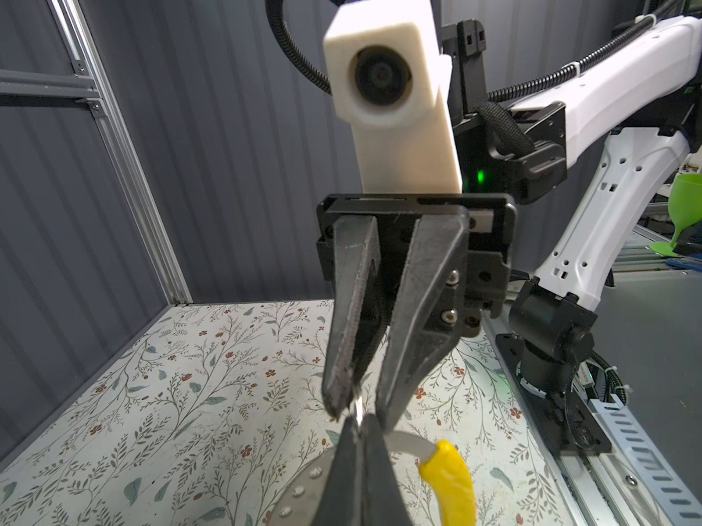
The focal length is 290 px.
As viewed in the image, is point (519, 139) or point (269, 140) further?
point (269, 140)

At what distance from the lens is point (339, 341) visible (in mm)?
106

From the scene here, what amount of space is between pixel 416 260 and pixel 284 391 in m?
0.42

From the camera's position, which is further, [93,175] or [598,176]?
[93,175]

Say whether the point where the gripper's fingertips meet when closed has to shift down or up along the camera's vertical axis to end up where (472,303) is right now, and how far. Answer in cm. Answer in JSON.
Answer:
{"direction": "up", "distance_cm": 3.1}

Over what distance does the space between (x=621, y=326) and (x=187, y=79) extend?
916 mm

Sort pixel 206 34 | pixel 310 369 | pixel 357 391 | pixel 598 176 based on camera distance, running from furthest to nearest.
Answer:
pixel 206 34 → pixel 310 369 → pixel 598 176 → pixel 357 391

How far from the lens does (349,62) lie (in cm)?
10.2

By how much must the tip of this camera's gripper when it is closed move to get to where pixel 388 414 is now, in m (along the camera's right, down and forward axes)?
(0.010, -0.005, 0.002)

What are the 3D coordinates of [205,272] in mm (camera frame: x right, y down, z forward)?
(-376, 25, 779)

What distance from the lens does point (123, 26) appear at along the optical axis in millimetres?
562

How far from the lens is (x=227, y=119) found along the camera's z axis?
611 mm

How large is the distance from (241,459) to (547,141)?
46.5 centimetres

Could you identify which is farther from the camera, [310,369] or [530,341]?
[310,369]

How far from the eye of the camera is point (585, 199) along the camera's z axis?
347mm

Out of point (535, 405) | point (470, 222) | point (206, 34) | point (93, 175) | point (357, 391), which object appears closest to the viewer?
point (357, 391)

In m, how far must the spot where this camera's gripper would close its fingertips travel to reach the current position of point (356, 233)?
0.08

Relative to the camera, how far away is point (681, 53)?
0.25 m

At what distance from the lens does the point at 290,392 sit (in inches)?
18.58

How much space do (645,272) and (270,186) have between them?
85.9 cm

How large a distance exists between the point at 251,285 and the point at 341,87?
2.383 feet

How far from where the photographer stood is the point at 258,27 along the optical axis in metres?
0.54

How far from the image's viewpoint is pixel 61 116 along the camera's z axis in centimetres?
54.5

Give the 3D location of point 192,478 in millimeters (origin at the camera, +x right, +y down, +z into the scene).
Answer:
(-197, 251, 374)

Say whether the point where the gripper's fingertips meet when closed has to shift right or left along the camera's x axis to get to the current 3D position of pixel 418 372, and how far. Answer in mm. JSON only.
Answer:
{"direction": "right", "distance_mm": 26}

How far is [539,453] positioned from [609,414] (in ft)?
0.39

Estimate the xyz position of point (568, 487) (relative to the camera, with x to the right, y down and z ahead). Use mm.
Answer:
(241, 233, 319)
